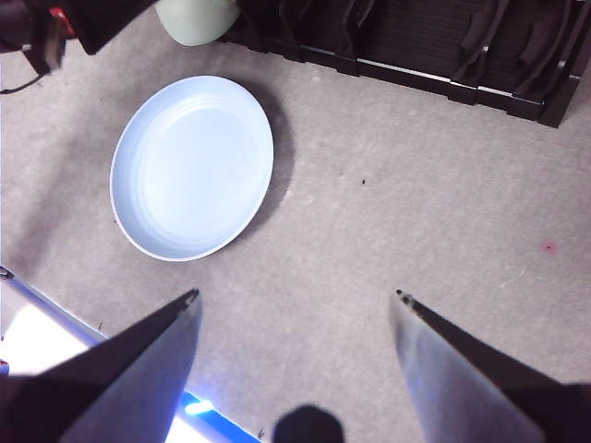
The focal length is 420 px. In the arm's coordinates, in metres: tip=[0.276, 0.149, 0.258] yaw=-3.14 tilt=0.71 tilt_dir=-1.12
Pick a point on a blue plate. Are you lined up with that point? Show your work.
Blue plate: at (192, 166)
Going straight down, the gripper lands at: (399, 321)
Error right in the picture ≈ -0.217 m
Error up in the picture ≈ 0.165 m
Picture right, in the arm's axes = (cos(yaw), sin(yaw)) = (cos(-3.14), sin(-3.14)) = (-1.000, -0.002)
Picture up, in the arm's axes = (-sin(yaw), cos(yaw)) = (0.002, -1.000)
Move = error right × picture right + error up × picture up = -0.217 × (-1.000, -0.002) + 0.165 × (0.002, -1.000) = (0.217, -0.165) m
Goal = tip + move = (0.276, 0.149) + (0.217, -0.165) = (0.493, -0.016) m
Length of the move = √(0.217² + (-0.165)²) = 0.273 m
Lined up (within 0.02 m)? 0.273 ≥ 0.02, so no
